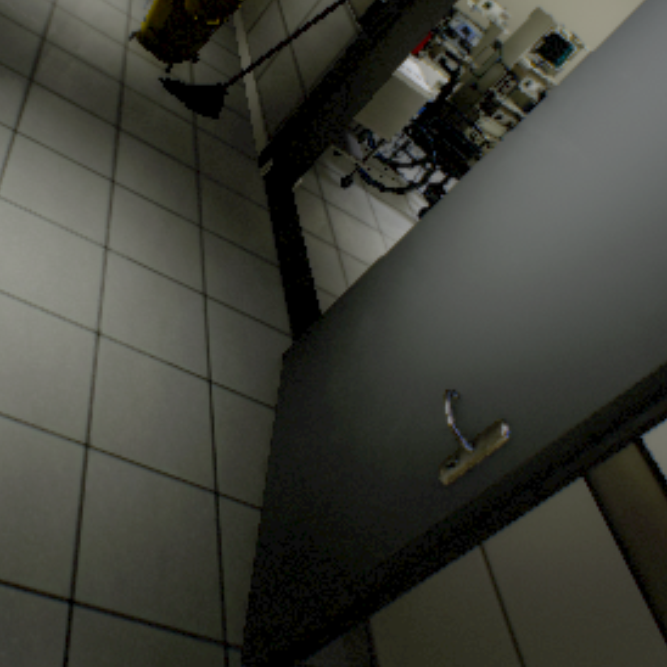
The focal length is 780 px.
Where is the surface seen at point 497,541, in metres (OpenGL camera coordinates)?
(0.45, -0.57, -2.45)

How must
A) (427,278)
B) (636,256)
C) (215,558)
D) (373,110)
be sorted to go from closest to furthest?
(636,256), (215,558), (427,278), (373,110)

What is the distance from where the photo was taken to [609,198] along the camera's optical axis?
2.14 metres

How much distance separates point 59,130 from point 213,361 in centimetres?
136

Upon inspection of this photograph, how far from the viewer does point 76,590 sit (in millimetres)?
2148

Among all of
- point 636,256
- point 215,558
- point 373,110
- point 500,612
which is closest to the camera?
point 636,256

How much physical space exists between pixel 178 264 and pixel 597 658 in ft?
7.05

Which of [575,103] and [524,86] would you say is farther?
[524,86]

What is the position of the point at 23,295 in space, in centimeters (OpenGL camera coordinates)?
(-111, 14, -265)

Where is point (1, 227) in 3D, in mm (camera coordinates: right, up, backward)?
(-1262, 400, -2777)

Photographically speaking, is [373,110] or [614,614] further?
[373,110]

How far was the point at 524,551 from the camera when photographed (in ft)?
7.77

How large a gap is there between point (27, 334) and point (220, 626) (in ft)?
3.61

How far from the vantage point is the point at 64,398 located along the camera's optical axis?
2.51 meters

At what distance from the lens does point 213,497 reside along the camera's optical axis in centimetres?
271

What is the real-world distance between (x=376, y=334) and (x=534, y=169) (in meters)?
0.77

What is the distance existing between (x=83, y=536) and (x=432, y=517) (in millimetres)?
989

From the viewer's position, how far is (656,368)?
169 centimetres

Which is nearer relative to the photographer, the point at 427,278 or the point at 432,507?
the point at 432,507

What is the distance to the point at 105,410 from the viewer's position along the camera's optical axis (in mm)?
2605

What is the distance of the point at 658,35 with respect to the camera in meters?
2.40

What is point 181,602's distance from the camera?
2.37 meters

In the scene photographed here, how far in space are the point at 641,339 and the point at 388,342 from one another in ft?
3.48
